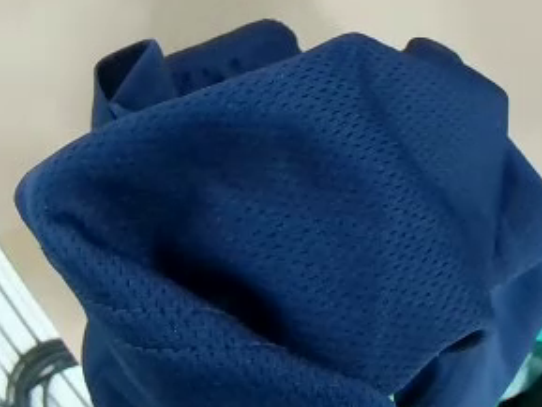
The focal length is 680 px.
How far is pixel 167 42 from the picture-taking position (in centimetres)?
54.8

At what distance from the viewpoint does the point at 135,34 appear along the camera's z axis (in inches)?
21.44

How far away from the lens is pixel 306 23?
1.817 ft

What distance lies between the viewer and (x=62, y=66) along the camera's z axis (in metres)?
0.545

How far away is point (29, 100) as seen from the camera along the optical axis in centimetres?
54.8

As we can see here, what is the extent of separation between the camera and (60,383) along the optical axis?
0.751m

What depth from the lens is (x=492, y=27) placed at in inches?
22.34

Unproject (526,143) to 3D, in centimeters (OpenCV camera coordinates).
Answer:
(23.2, -5.7, 59.5)

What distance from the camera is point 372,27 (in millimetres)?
560

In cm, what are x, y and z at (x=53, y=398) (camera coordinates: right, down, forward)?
(-26.0, 22.4, 75.5)

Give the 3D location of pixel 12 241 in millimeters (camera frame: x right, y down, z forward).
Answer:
(-228, 31, 572)

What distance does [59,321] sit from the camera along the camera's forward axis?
592 millimetres
